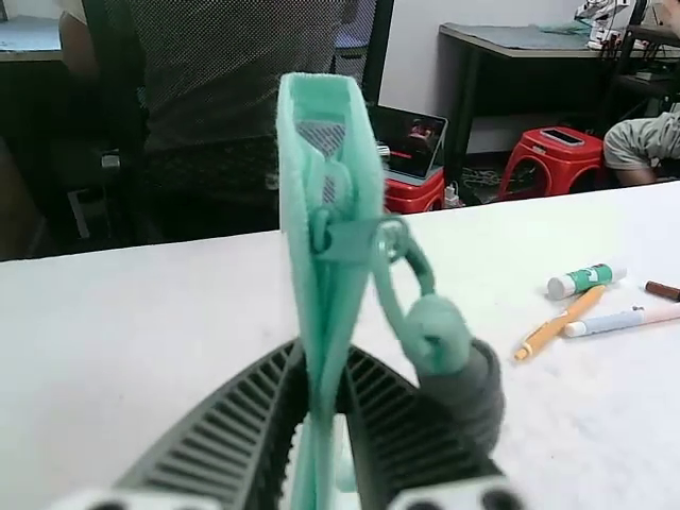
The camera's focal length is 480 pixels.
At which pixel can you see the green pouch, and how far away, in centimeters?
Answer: (324, 211), 11.3 centimeters
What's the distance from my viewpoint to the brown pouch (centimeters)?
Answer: brown pouch not visible
